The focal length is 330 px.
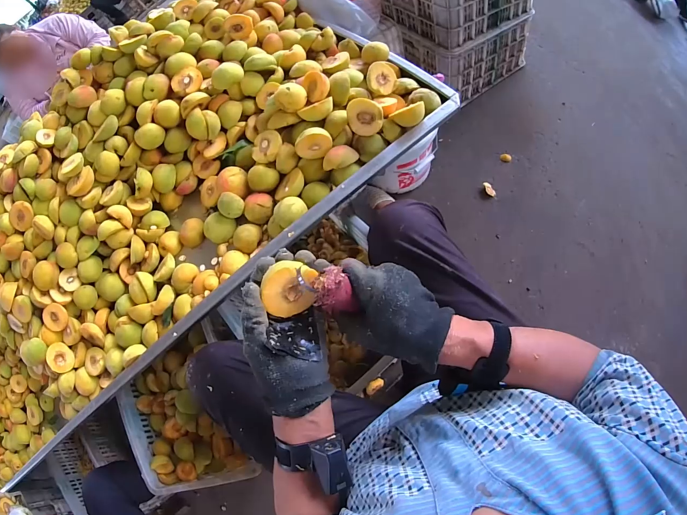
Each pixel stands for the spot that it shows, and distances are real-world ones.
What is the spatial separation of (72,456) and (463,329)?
140.3 cm

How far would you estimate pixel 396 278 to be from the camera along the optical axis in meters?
0.307

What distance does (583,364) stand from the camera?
25.5 centimetres

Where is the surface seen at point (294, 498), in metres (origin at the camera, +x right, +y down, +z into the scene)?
(-0.044, 0.271, 0.295)

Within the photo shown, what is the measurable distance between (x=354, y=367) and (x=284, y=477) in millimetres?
418

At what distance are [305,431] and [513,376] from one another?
0.712 feet

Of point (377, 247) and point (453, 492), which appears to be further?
point (377, 247)

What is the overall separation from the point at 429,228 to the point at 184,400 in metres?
0.614

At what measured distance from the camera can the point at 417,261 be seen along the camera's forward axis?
45.7 cm

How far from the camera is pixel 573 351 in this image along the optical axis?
0.265 meters

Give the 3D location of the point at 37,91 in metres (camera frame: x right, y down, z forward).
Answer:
(-1.154, -0.693, 0.733)

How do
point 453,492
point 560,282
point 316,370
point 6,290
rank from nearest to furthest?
point 453,492 → point 316,370 → point 6,290 → point 560,282

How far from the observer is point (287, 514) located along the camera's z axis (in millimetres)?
296

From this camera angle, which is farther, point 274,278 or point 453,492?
point 274,278

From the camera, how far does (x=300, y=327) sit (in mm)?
344

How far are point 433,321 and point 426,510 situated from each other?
0.169 m

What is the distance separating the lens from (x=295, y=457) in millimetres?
291

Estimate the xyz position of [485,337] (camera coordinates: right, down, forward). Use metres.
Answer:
(0.139, 0.074, 0.289)

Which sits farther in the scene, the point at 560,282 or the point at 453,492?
the point at 560,282

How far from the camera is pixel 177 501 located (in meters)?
0.728

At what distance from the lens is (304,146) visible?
51.5 cm

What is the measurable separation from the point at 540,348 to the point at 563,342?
1.29 inches

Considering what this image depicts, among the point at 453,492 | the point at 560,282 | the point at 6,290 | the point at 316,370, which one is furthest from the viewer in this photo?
the point at 560,282
